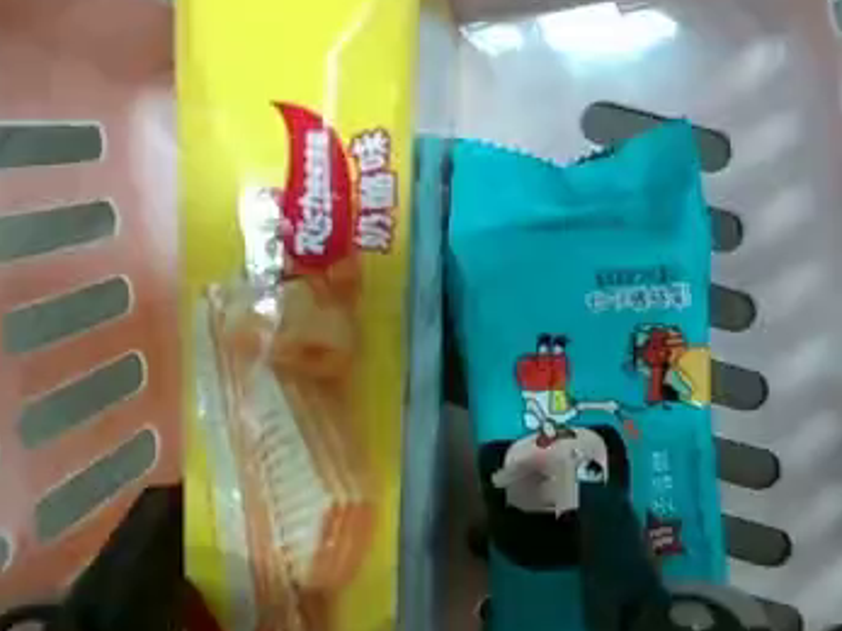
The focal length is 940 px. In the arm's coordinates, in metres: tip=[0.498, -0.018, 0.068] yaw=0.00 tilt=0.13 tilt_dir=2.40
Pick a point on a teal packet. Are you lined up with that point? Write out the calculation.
Teal packet: at (598, 302)
Going straight down, the gripper lands at: (391, 510)
Gap right in the image ≈ 0.036 m
Gap up in the image ≈ 0.030 m
Image right, in the arm's axes = (cos(yaw), sin(yaw)) = (cos(0.00), sin(0.00)) = (1.000, 0.000)
Image up, in the arm's axes = (-sin(yaw), cos(yaw)) = (0.000, 1.000)
Move = gap right × image right + gap up × image up = 0.036 × (1.000, 0.000) + 0.030 × (0.000, 1.000) = (0.036, 0.030) m
Target = tip + move = (0.498, -0.018) + (0.036, 0.030) = (0.534, 0.012) m
Distance to move = √(0.036² + 0.030²) = 0.047 m
Lined up (within 0.02 m)? 0.047 ≥ 0.02, so no
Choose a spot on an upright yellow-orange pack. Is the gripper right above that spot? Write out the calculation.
Upright yellow-orange pack: at (299, 326)
Going straight down, the gripper lands at: (391, 510)
Gap right in the image ≈ -0.006 m
Gap up in the image ≈ 0.037 m
Image right, in the arm's axes = (cos(yaw), sin(yaw)) = (cos(0.00), sin(0.00)) = (1.000, 0.000)
Image up, in the arm's axes = (-sin(yaw), cos(yaw)) = (0.000, 1.000)
Move = gap right × image right + gap up × image up = -0.006 × (1.000, 0.000) + 0.037 × (0.000, 1.000) = (-0.006, 0.037) m
Target = tip + move = (0.498, -0.018) + (-0.006, 0.037) = (0.492, 0.019) m
Distance to move = √((-0.006)² + 0.037²) = 0.037 m
Lined up (within 0.02 m)? 0.037 ≥ 0.02, so no
